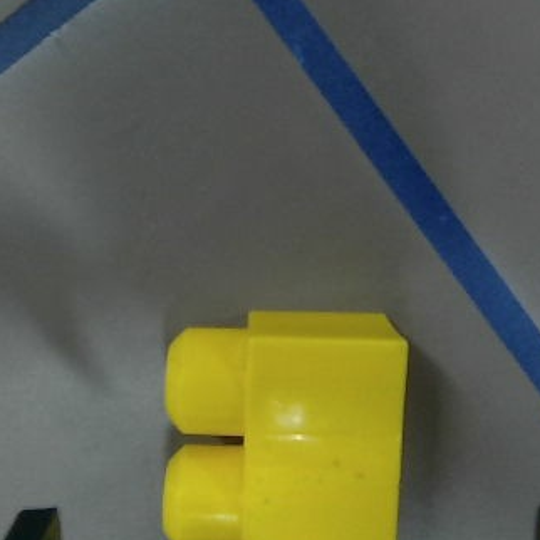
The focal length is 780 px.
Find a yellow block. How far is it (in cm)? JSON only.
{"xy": [299, 500], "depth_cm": 18.7}
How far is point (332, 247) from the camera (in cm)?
20.8
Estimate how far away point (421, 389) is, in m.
0.214
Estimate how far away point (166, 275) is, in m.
0.208
